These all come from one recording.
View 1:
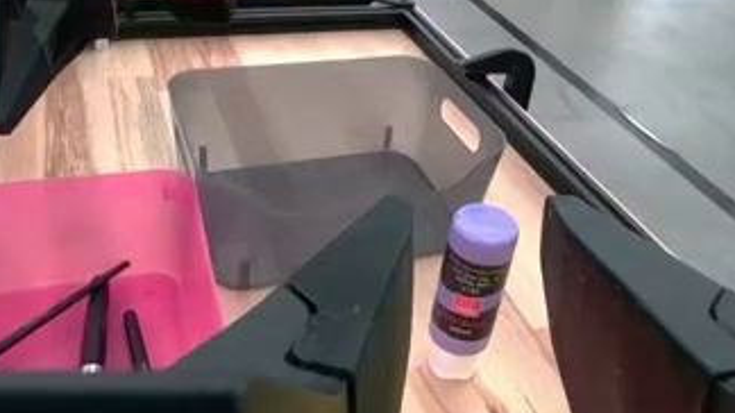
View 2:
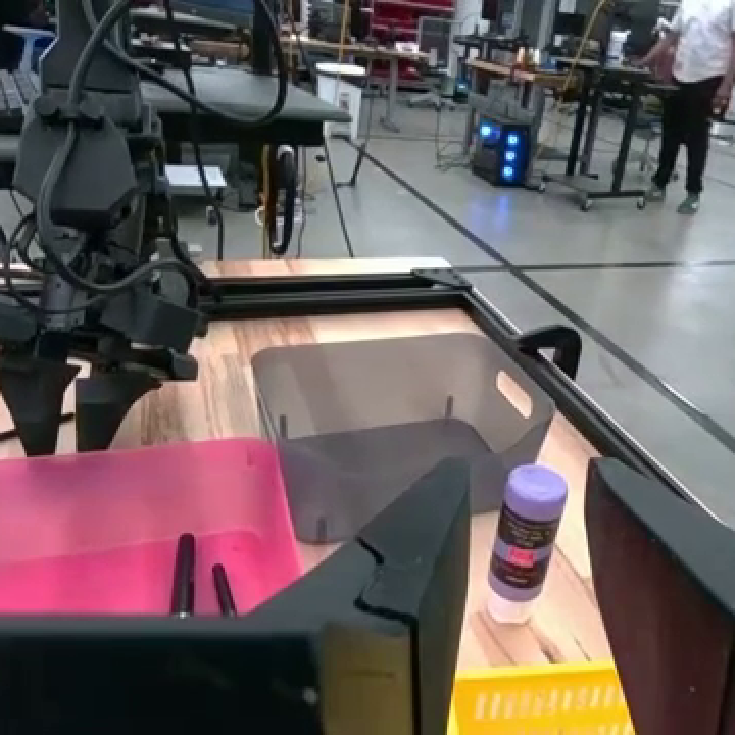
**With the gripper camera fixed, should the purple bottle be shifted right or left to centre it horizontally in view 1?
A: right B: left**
B

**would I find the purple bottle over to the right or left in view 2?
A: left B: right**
B

